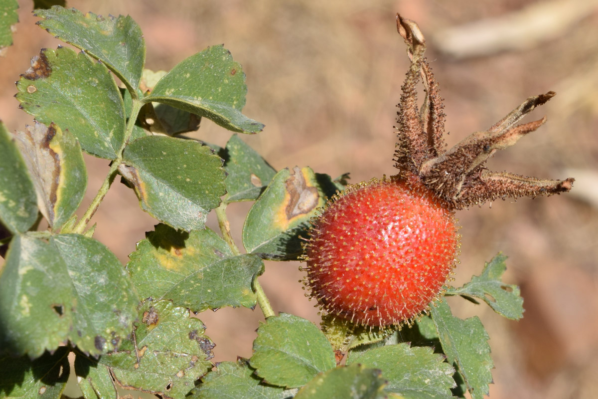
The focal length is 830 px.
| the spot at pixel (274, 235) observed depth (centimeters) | 11 |
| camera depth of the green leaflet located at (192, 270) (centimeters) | 10 |
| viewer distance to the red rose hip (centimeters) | 9 |
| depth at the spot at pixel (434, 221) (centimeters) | 10 |
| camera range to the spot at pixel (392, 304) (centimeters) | 9 |
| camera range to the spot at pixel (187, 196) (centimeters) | 9 |
